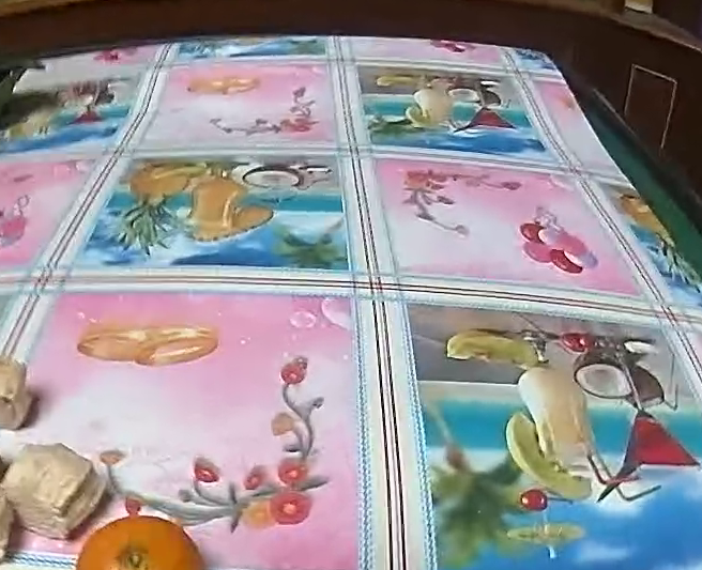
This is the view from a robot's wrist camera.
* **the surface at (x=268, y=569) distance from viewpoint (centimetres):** 16.1
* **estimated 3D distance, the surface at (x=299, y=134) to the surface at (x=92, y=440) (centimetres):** 26.0
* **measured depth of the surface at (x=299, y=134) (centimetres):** 40.3
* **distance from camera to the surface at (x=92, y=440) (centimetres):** 19.2
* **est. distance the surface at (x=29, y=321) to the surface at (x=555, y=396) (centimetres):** 20.1
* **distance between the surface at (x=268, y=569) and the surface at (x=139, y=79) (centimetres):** 41.0
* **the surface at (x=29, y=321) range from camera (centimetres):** 23.7
